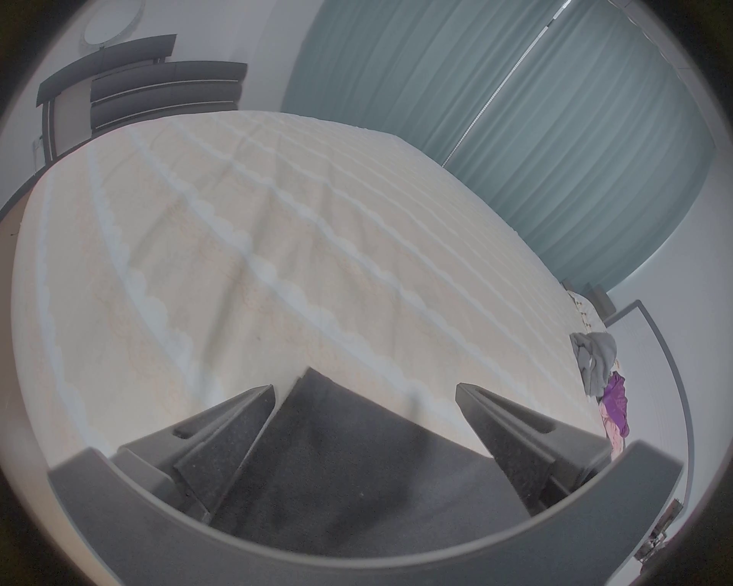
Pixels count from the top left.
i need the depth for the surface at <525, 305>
I'd estimate 32.9 centimeters.
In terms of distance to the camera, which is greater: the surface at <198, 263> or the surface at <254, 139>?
The surface at <254, 139> sits farther back.
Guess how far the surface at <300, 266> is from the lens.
Roughly 14.8 centimeters.
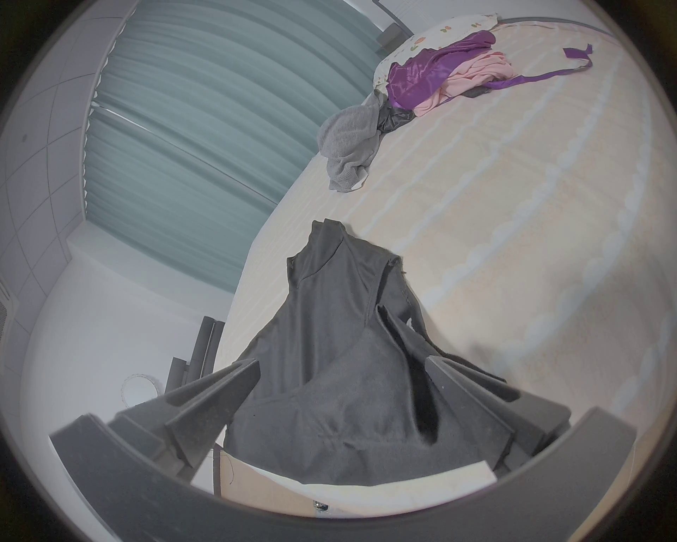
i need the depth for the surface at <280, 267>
I'd estimate 52.7 centimeters.
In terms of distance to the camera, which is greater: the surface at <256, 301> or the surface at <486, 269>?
The surface at <256, 301> sits farther back.
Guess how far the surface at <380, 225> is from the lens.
Roughly 25.0 centimeters.
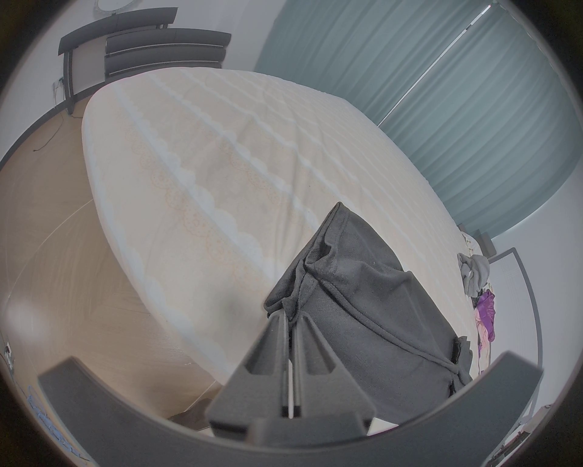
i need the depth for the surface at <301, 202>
I'd estimate 17.2 centimeters.
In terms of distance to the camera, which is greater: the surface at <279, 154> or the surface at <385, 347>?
The surface at <279, 154> sits farther back.
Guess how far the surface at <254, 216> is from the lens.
Roughly 13.8 centimeters.
